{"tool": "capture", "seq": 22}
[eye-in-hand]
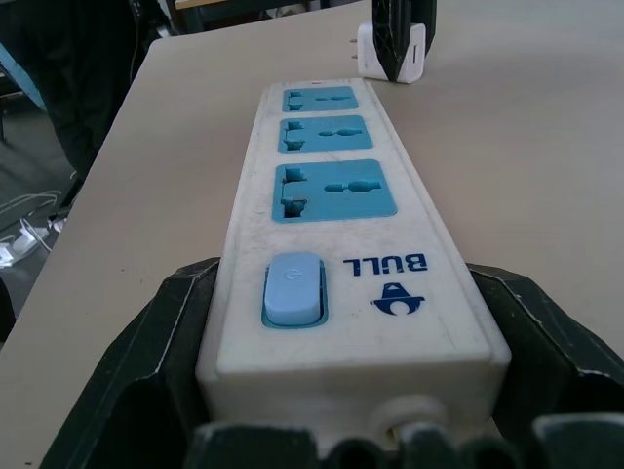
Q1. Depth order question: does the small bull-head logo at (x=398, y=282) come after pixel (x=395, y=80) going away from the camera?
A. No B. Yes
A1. A. No

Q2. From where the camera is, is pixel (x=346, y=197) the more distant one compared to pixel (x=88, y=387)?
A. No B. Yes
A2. B. Yes

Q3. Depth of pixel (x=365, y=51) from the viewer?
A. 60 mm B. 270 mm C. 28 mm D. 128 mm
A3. B. 270 mm

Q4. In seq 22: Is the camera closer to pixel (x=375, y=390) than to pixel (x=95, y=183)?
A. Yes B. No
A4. A. Yes

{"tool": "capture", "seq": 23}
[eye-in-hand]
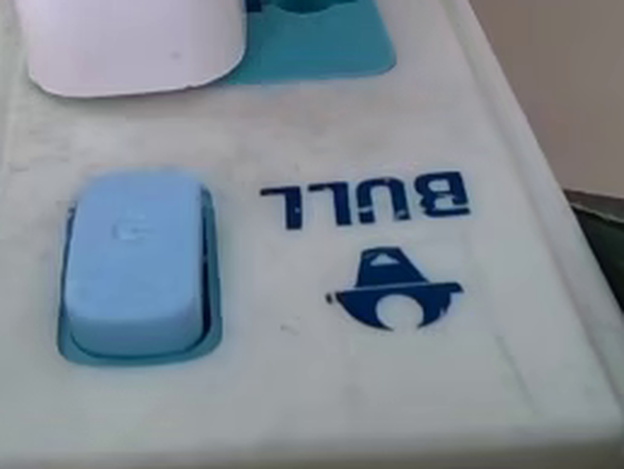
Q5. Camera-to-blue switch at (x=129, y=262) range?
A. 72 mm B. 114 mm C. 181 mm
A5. A. 72 mm

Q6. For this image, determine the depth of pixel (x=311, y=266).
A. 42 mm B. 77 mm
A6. B. 77 mm

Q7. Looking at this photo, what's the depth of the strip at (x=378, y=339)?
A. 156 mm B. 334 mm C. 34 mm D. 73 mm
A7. D. 73 mm

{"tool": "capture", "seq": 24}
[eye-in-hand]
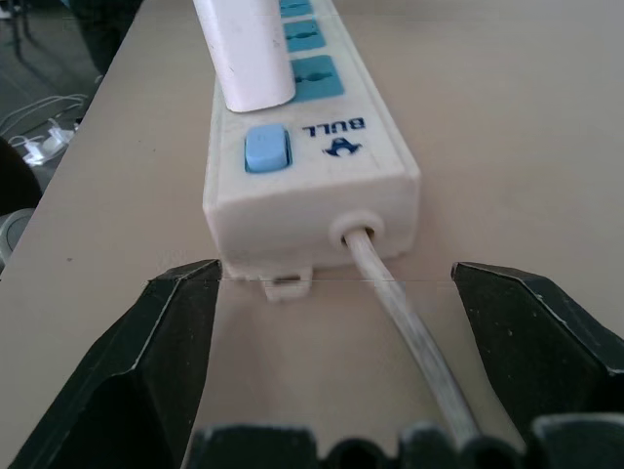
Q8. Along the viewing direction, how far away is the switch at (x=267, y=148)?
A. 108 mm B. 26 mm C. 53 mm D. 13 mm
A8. A. 108 mm

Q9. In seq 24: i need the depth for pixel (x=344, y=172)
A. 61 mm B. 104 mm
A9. B. 104 mm

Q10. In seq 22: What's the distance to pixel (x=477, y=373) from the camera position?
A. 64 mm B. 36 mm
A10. A. 64 mm

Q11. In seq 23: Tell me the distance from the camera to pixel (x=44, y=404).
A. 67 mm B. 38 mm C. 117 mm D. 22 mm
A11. A. 67 mm

